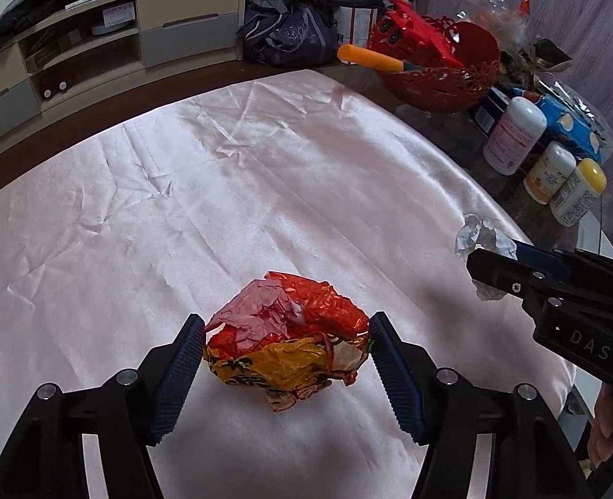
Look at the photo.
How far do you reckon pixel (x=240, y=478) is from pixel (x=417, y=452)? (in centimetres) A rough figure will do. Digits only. 12
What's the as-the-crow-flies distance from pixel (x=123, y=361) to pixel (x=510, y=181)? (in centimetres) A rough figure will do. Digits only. 49
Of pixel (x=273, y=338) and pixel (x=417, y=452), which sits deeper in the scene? pixel (x=417, y=452)
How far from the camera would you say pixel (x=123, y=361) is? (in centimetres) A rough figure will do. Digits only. 16
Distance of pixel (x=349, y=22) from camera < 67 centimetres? no
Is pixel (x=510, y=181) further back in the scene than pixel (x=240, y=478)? yes
